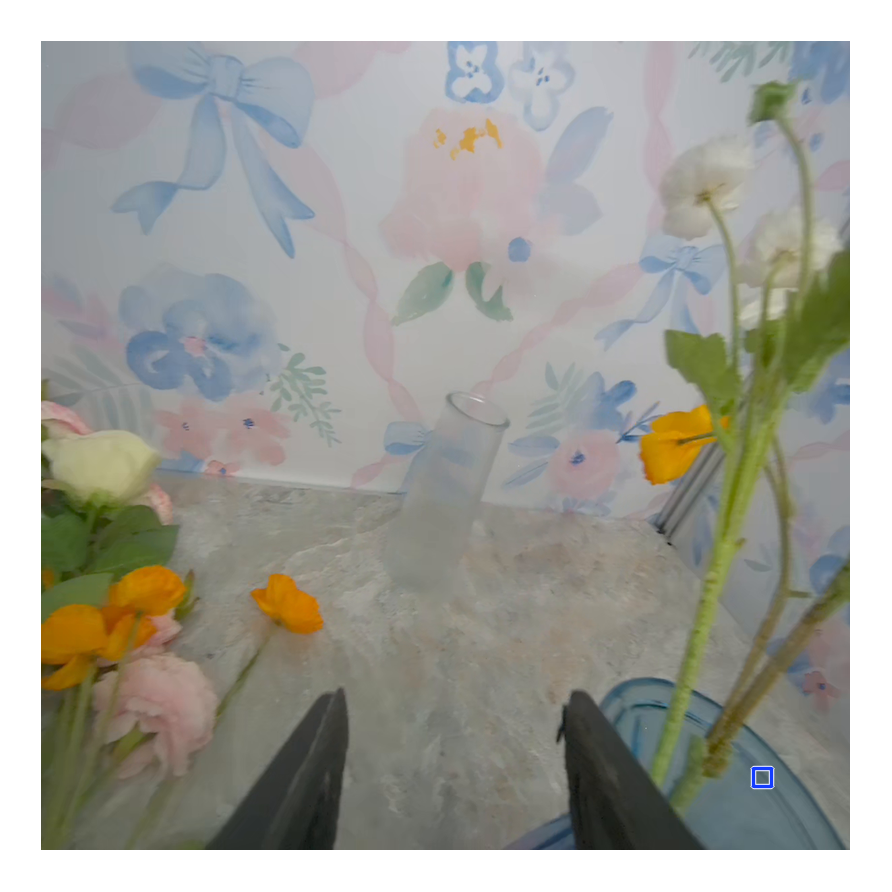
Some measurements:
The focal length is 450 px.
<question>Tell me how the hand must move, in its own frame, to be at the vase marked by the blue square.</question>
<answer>I'd say 12.9 cm right, 10.6 cm down and 4.8 cm forward.</answer>
